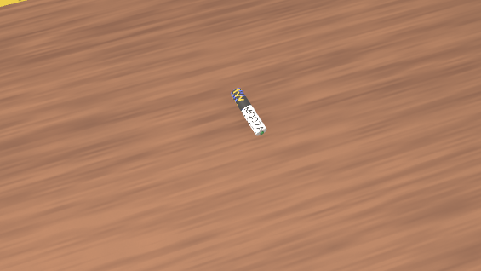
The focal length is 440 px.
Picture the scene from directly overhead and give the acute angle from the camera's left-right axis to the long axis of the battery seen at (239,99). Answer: 60°
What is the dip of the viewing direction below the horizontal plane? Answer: 69°
